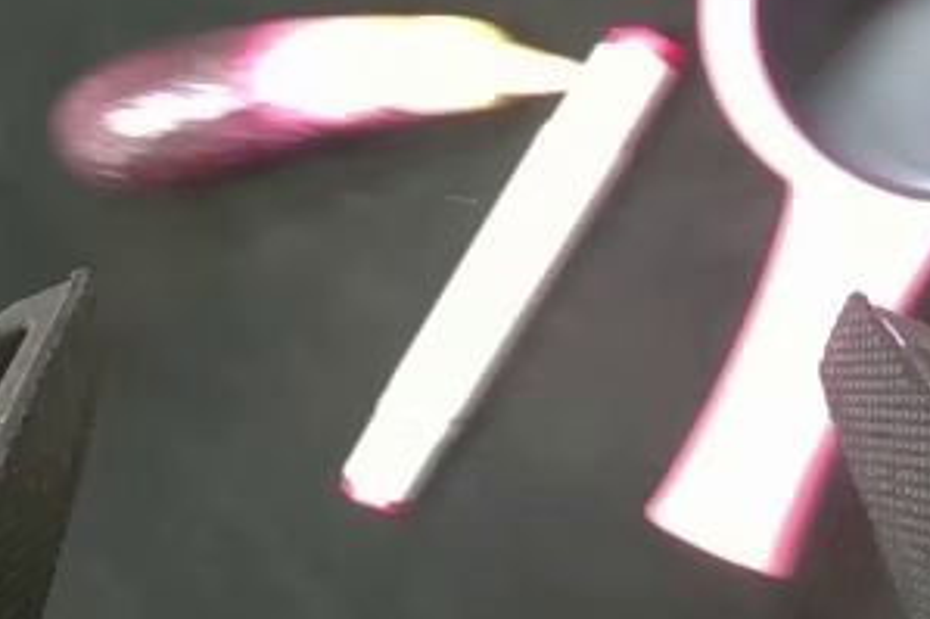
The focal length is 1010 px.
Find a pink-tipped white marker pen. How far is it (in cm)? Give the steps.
Location: (586, 141)
Edge pixels: (359, 503), (655, 31)
Apparent size = √((655 − 359)² + (503 − 31)²) = 557 px
Actual size ≈ 15.5 cm
Depth = focal length × actual size ÷ apparent size = 1010 × 15.5 ÷ 557 = 28.1 cm
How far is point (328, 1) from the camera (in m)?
0.306
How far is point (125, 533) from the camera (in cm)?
37.8
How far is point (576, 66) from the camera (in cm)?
26.3
